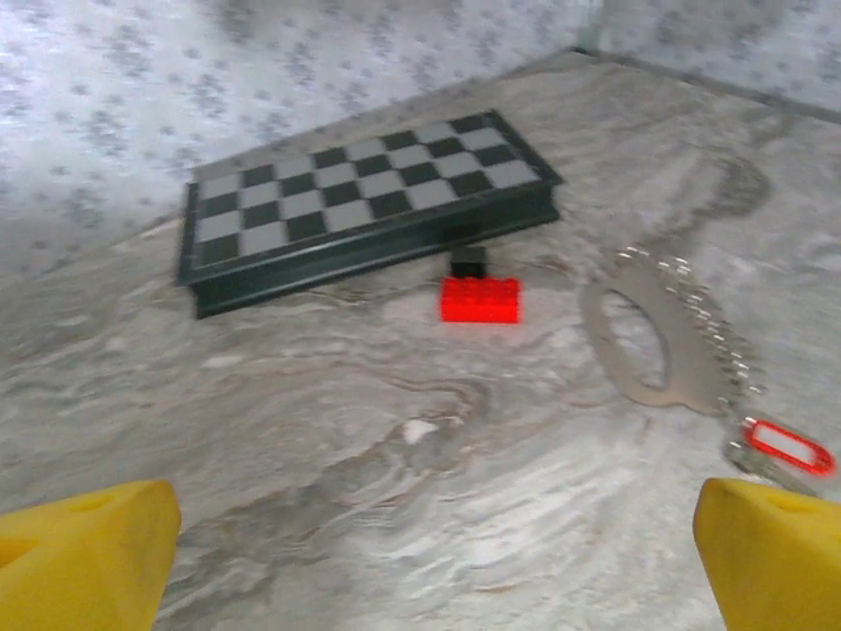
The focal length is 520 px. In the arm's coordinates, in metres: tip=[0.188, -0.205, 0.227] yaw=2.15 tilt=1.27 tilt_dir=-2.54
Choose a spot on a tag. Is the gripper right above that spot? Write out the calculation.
Tag: at (789, 447)
Where the gripper would land: below the image
Offset right in the image ≈ 0.196 m
Offset up in the image ≈ 0.130 m
Image right, in the arm's axes = (cos(yaw), sin(yaw)) = (cos(2.15), sin(2.15)) = (-0.547, 0.837)
Image up, in the arm's axes = (-sin(yaw), cos(yaw)) = (-0.837, -0.547)
Move = offset right × image right + offset up × image up = 0.196 × (-0.547, 0.837) + 0.130 × (-0.837, -0.547) = (-0.216, 0.093) m
Target = tip + move = (0.188, -0.205) + (-0.216, 0.093) = (-0.028, -0.112) m
Length of the move = √((-0.216)² + 0.093²) = 0.235 m
Lined up (within 0.02 m)? 0.235 ≥ 0.02, so no
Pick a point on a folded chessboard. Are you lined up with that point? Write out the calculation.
Folded chessboard: at (368, 210)
Where the gripper would land: below the image
Offset right in the image ≈ -0.075 m
Offset up in the image ≈ 0.370 m
Image right, in the arm's axes = (cos(yaw), sin(yaw)) = (cos(2.15), sin(2.15)) = (-0.547, 0.837)
Image up, in the arm's axes = (-sin(yaw), cos(yaw)) = (-0.837, -0.547)
Move = offset right × image right + offset up × image up = -0.075 × (-0.547, 0.837) + 0.370 × (-0.837, -0.547) = (-0.269, -0.265) m
Target = tip + move = (0.188, -0.205) + (-0.269, -0.265) = (-0.081, -0.470) m
Length of the move = √((-0.269)² + (-0.265)²) = 0.378 m
Lined up (within 0.02 m)? 0.378 ≥ 0.02, so no
